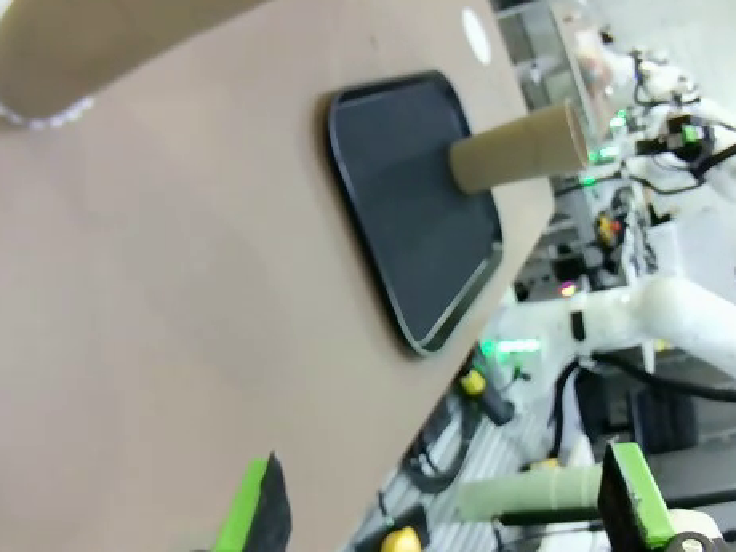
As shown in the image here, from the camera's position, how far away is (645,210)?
2.617 meters

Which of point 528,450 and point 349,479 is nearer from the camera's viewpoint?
point 349,479

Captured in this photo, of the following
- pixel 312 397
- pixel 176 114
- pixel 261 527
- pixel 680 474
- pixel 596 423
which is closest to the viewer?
pixel 261 527

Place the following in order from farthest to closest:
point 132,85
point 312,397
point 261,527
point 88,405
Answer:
point 312,397 → point 132,85 → point 88,405 → point 261,527

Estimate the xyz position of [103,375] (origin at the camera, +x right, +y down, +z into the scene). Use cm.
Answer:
(-13.4, 5.0, 27.5)

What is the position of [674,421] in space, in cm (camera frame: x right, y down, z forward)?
(179.4, 86.3, 305.6)

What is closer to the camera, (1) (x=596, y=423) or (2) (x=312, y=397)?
(2) (x=312, y=397)

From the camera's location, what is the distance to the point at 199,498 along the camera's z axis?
12.10 inches

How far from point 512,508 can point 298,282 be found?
56.3 centimetres

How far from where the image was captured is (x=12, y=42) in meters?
0.213

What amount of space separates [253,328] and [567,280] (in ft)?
7.873

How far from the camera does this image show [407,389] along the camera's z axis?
51.8 cm

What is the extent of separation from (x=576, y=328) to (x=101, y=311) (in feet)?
2.900

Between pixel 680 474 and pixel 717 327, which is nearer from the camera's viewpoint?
pixel 717 327

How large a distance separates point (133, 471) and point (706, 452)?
414.6cm

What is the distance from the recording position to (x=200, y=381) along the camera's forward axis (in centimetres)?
32.9

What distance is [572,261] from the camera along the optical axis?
2516 millimetres

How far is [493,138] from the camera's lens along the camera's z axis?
667 mm

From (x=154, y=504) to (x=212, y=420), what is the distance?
0.211ft

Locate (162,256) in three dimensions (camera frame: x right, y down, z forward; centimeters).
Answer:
(-11.8, -1.1, 32.2)

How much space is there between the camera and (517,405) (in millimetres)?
1058

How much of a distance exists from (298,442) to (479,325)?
1.150 ft

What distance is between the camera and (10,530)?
0.210m
